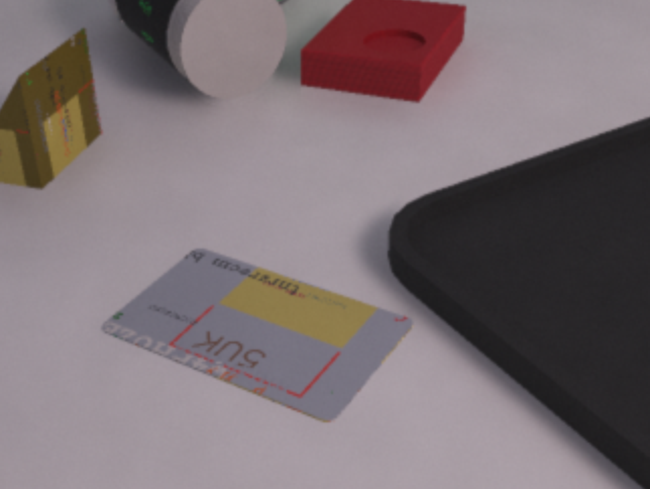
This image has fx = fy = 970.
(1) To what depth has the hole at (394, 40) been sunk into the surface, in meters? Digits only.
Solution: 0.003
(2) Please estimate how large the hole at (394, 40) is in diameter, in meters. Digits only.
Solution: 0.028
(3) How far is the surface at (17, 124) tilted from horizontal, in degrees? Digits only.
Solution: 89
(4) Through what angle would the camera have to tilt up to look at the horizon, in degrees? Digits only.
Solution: 33
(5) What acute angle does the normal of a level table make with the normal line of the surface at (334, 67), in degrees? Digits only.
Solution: 90
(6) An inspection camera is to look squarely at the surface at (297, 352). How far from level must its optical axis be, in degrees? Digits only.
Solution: 90
